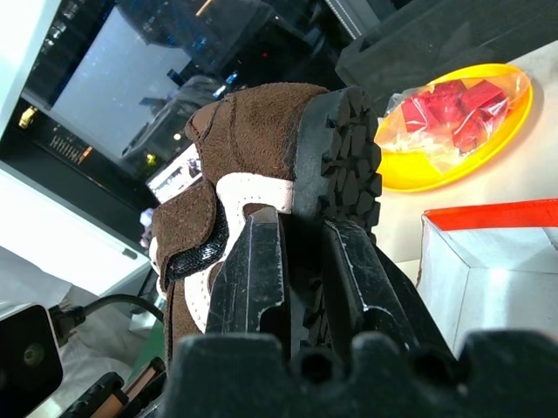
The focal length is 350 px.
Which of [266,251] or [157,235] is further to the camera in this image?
[157,235]

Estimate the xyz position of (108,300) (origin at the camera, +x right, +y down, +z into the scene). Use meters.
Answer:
(-0.108, 0.061, 0.223)

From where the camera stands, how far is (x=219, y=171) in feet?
0.43

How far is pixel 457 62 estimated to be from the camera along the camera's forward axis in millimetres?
415

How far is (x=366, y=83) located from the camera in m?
0.48

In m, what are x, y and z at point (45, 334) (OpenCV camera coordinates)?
(-0.118, 0.066, 0.176)

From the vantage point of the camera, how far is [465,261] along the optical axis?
11.01 inches

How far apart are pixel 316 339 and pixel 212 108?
10.0 cm

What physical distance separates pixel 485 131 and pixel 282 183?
0.35 m

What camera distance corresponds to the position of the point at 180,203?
0.474ft

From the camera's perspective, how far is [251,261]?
7.2 centimetres

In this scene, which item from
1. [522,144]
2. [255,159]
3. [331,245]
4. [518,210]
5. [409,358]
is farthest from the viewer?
[522,144]

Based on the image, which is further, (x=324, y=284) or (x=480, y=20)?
(x=480, y=20)

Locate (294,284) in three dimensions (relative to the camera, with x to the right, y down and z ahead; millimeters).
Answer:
(6, 22, 101)

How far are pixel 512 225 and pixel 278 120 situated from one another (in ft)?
0.64

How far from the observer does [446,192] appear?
36.5cm

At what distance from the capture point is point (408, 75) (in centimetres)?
45.0

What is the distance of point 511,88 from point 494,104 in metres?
0.02

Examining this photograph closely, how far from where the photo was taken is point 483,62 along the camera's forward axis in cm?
40.3

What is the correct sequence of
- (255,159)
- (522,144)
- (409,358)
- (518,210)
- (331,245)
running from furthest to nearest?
(522,144) > (518,210) > (255,159) > (331,245) > (409,358)

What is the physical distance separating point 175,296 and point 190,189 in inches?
1.73

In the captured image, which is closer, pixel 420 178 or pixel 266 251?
pixel 266 251

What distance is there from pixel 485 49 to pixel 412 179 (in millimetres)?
175
